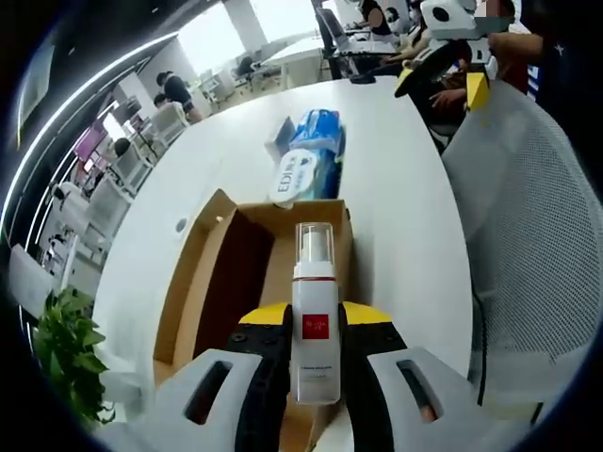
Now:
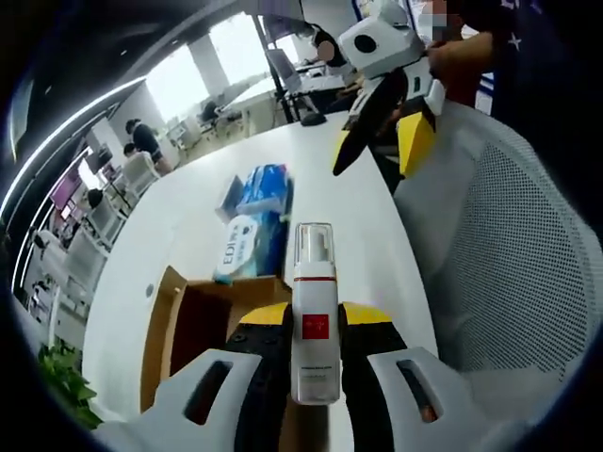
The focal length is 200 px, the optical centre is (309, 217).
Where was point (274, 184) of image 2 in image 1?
[329, 126]
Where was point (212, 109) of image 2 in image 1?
[248, 64]
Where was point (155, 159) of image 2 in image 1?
[187, 110]
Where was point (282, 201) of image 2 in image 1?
[336, 143]
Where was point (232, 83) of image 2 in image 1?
[270, 40]
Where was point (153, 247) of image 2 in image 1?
[188, 184]
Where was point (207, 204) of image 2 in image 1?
[252, 144]
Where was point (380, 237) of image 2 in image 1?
[428, 189]
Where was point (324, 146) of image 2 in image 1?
[374, 102]
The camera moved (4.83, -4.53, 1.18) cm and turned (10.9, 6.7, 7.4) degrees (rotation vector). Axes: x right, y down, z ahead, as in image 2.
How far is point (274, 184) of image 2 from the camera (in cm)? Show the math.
In image 1: (329, 126)
Lens distortion: too large to triangulate
Estimated depth: about 41.4 cm
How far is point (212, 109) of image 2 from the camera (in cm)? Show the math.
In image 1: (248, 64)
Lens distortion: too large to triangulate
Estimated depth: about 370.8 cm
